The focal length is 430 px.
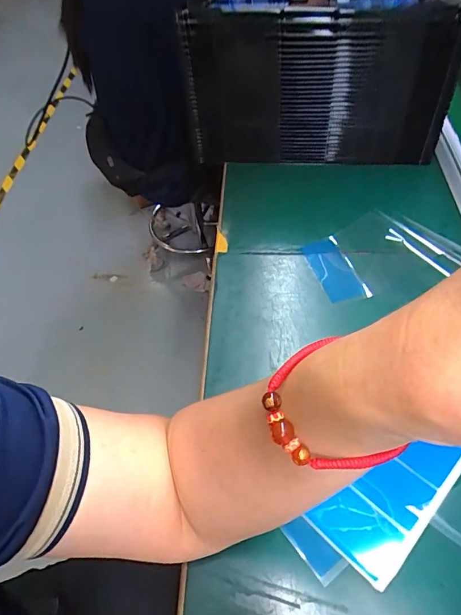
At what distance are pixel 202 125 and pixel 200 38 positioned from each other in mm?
113

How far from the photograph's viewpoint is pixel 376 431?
141 millimetres

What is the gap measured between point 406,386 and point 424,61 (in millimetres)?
514

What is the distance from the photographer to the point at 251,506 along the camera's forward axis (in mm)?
225

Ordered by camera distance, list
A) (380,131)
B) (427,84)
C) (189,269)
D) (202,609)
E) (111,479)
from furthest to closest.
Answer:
1. (189,269)
2. (380,131)
3. (427,84)
4. (202,609)
5. (111,479)

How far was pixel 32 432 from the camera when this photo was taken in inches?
8.86

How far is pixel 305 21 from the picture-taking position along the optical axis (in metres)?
0.47

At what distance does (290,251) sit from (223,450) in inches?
12.69

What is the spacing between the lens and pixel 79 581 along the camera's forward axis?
0.43 metres

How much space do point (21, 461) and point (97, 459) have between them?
0.04 m

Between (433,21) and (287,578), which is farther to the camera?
(433,21)

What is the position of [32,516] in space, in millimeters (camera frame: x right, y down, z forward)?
(-102, 107, 220)

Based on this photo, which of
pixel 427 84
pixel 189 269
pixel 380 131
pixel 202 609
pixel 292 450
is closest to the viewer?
pixel 292 450

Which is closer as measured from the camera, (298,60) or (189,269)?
(298,60)

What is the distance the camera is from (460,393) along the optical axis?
10.6 centimetres

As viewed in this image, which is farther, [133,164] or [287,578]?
[133,164]

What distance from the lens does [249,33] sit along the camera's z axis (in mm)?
485

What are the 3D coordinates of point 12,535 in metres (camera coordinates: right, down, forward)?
(-0.110, 0.115, 0.217)

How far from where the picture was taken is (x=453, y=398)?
0.11 meters

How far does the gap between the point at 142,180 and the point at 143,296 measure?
21.66 inches

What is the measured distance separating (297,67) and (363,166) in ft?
0.51

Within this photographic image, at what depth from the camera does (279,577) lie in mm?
311

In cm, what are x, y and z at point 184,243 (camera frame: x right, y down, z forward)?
(-16.3, -22.5, 150.1)
